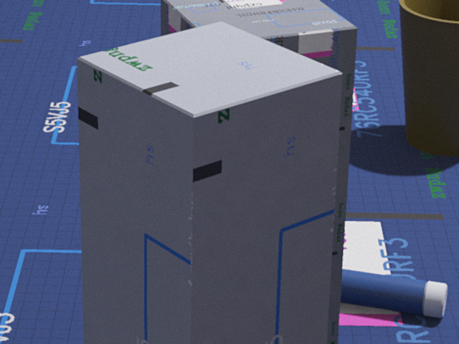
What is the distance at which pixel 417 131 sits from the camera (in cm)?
95.5

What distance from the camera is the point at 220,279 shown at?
52.4cm

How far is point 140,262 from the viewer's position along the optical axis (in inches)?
21.19

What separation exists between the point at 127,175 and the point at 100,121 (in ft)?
0.076

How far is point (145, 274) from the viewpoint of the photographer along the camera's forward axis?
1.764 feet

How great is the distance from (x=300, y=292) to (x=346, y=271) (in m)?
0.218

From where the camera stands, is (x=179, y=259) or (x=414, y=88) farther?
(x=414, y=88)

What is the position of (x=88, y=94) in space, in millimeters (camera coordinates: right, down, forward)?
(-52, -29, 536)

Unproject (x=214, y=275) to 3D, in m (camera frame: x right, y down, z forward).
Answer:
(-0.005, 0.037, 0.521)

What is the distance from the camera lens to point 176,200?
50.9 centimetres

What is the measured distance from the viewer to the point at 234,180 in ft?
1.677

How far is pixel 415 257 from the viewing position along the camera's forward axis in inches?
32.48

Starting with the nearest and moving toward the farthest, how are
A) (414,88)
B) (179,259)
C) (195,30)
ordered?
1. (179,259)
2. (195,30)
3. (414,88)

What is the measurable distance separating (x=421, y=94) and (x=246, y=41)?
1.318ft

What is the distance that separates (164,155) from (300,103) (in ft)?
0.174

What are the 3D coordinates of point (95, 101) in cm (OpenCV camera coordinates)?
(-4.9, -2.6, 53.4)

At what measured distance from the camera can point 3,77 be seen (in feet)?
3.487

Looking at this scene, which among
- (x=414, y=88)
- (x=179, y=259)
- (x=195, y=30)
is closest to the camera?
(x=179, y=259)

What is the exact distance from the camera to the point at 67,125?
98.5 centimetres

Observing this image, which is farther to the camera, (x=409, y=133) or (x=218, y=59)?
(x=409, y=133)

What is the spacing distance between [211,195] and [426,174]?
0.440 metres

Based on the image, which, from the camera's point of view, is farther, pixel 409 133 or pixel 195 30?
pixel 409 133

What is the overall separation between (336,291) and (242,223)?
0.565ft
